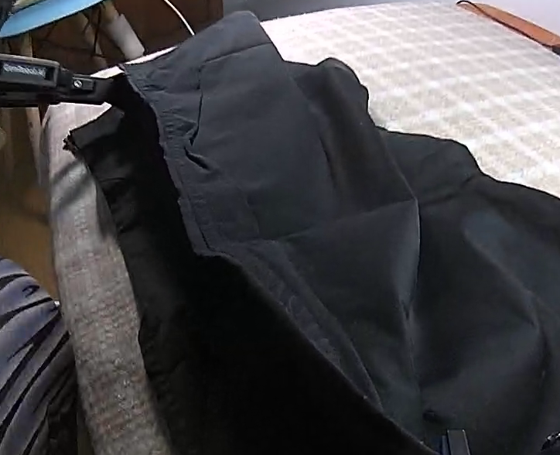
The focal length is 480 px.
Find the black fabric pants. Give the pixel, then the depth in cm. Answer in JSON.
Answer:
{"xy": [410, 245], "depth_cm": 21.7}

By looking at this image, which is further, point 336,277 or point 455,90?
point 455,90

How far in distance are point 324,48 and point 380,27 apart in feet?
0.337

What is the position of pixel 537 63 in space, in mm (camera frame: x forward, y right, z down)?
(461, 271, -199)

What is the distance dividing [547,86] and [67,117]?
47.8 cm

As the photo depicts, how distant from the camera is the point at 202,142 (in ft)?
0.899

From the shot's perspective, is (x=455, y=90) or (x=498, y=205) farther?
(x=455, y=90)

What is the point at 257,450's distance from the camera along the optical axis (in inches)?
6.21

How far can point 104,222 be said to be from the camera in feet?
0.993

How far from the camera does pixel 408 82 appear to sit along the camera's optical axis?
41.1cm

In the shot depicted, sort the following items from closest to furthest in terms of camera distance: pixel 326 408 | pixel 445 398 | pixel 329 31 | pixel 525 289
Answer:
pixel 326 408, pixel 445 398, pixel 525 289, pixel 329 31

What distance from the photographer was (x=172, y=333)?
0.214m

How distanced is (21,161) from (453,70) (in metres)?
1.318

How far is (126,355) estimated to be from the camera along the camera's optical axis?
22.4 centimetres

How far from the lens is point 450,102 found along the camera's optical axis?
1.247ft

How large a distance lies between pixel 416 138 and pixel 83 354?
236mm

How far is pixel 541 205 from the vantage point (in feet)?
0.808

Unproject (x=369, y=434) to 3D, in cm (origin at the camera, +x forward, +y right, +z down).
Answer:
(9.5, 1.8, 4.5)
